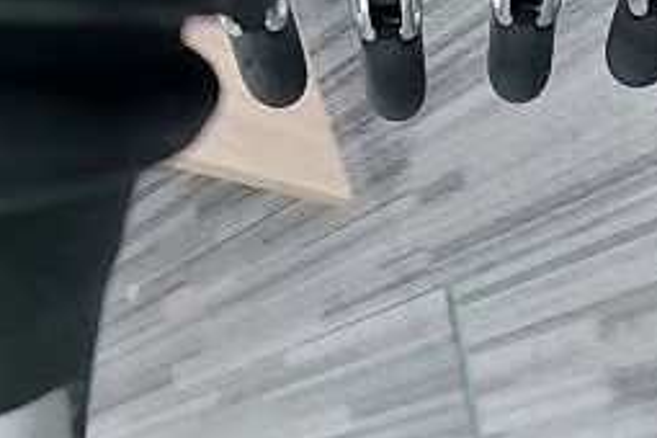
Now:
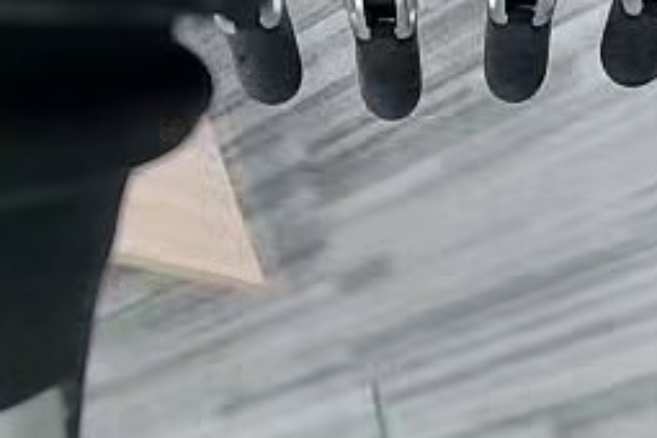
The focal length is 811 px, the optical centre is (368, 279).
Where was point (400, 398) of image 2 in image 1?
[470, 298]
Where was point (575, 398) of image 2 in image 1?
[619, 293]
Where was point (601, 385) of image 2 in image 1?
[642, 280]
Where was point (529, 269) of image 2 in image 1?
[581, 176]
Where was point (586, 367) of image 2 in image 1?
[629, 264]
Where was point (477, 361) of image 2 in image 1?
[535, 263]
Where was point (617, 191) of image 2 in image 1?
out of view
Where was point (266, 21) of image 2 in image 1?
on the gripper
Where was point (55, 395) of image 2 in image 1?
on the gripper
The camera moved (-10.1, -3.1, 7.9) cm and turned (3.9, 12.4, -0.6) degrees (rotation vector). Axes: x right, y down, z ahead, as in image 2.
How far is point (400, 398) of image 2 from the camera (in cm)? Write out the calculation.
Same point in image 1: (470, 298)
Lens distortion: small
Without the rotation = (470, 298) rotated by (-3.9, -12.4, 0.6) degrees = (293, 354)
Parallax in x = 293 - 400 = -107 px
Pixels from centre = 293 - 368 = -75 px
Depth = (focal length * move right - pixels from centre * move ahead) / parallax = (811 * (-10.1) - (-75) * 7.9) / (-107) = (-8191.1 - (-592.5)) / (-107) = -7598.6 / (-107) = 71.0 cm
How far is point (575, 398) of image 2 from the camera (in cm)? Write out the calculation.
Same point in image 1: (619, 293)
Lens distortion: small
Without the rotation = (619, 293) rotated by (-3.9, -12.4, 0.6) degrees = (436, 348)
Parallax in x = 436 - 575 = -139 px
Pixels from centre = 436 - 368 = 68 px
Depth = (focal length * move right - pixels from centre * move ahead) / parallax = (811 * (-10.1) - 68 * 7.9) / (-139) = (-8191.1 - 537.2) / (-139) = -8728.3 / (-139) = 62.8 cm
